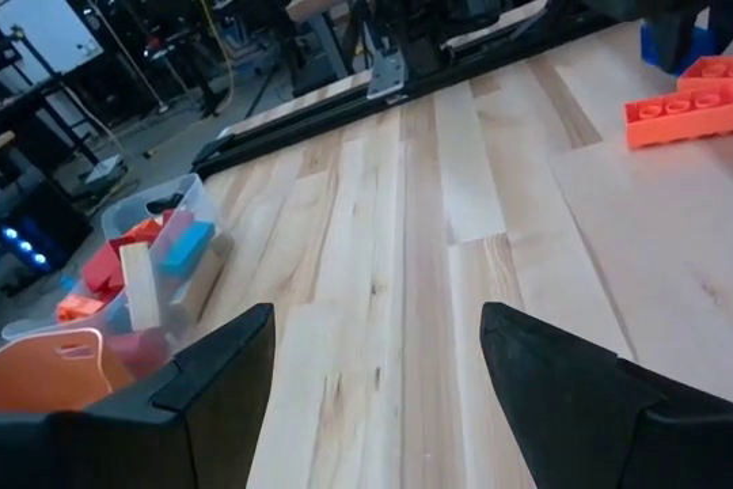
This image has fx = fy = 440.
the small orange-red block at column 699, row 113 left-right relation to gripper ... right
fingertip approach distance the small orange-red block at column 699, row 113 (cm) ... 21
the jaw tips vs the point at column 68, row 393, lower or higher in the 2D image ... higher
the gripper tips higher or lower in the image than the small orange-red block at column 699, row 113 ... lower
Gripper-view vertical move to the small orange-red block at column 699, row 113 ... up
